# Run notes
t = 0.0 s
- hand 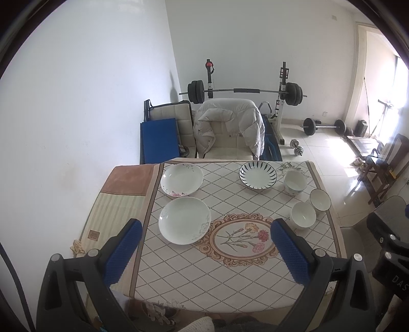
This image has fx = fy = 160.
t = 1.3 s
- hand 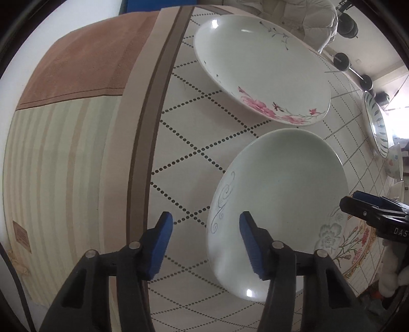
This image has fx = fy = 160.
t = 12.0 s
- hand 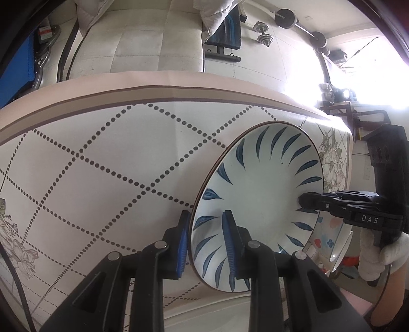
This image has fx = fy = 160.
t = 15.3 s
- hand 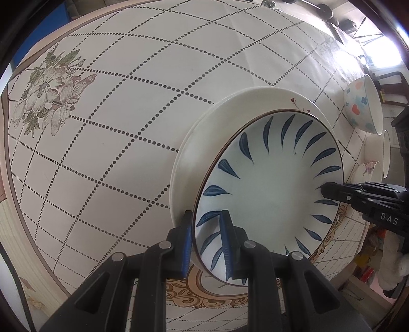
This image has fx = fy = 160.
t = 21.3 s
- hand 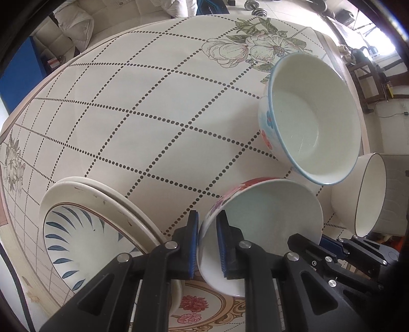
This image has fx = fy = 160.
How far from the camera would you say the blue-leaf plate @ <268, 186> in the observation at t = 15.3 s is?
Estimated at 0.143 meters.
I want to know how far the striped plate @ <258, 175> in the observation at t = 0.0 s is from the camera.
0.729 meters from the camera.
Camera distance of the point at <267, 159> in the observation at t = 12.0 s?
Looks like 0.144 meters.
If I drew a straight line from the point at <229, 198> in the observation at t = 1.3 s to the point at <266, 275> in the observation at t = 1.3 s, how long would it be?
Looks like 0.096 meters.
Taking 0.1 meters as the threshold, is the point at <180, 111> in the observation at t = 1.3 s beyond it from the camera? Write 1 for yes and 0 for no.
1
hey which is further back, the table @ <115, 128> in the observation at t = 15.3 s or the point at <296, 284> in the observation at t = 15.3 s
It would be the table @ <115, 128> in the observation at t = 15.3 s.
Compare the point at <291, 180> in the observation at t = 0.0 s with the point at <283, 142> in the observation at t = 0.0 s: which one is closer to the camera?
The point at <291, 180> in the observation at t = 0.0 s is closer.
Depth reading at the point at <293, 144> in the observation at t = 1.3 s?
Roughly 0.160 meters.
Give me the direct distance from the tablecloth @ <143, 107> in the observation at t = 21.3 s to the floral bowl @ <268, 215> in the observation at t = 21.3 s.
It comes to 0.168 meters.
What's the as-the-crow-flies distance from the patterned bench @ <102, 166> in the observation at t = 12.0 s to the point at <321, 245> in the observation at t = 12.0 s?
0.300 meters or so.
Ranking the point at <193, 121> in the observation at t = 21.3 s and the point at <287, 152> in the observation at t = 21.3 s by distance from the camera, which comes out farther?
The point at <193, 121> in the observation at t = 21.3 s is more distant.
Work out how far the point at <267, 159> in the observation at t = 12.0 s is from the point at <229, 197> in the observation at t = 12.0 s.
Just about 0.053 meters.
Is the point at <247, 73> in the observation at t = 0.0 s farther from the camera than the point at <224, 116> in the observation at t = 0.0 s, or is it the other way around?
That would be the point at <247, 73> in the observation at t = 0.0 s.
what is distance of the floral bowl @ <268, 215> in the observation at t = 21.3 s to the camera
The floral bowl @ <268, 215> in the observation at t = 21.3 s sits about 0.144 meters away.
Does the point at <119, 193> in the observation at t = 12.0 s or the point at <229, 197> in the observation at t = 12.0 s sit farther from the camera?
The point at <229, 197> in the observation at t = 12.0 s sits farther back.
